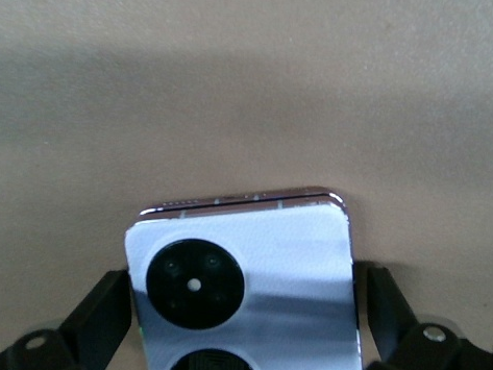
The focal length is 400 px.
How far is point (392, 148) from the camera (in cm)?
13.6
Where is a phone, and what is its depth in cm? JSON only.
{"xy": [244, 280], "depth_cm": 12.7}
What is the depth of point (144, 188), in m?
0.140
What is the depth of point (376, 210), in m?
0.140
